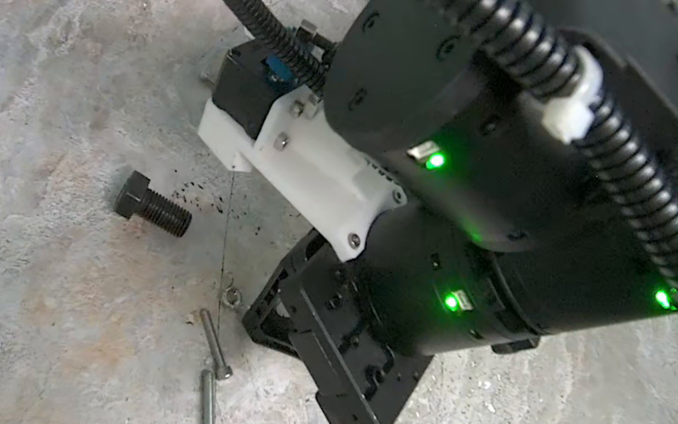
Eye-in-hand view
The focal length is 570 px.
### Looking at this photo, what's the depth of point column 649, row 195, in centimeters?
12 centimeters

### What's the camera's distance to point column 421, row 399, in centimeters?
36 centimeters

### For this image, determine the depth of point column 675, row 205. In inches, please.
5 inches

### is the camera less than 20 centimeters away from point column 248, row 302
no

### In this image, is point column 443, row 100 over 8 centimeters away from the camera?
yes

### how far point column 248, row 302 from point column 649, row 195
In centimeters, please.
24 centimeters

